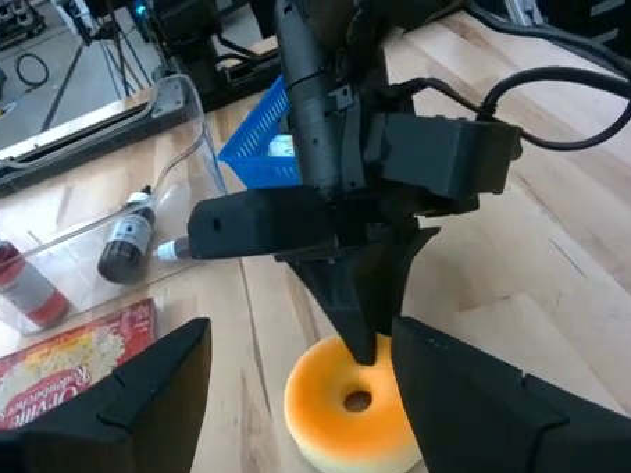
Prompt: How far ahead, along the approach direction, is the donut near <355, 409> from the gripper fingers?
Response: 10.0 centimeters

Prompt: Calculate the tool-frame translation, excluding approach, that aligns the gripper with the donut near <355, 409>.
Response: Right by 3.9 centimeters / down by 10.3 centimeters

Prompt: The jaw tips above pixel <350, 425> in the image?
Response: Yes

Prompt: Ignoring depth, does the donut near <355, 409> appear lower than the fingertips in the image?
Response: Yes

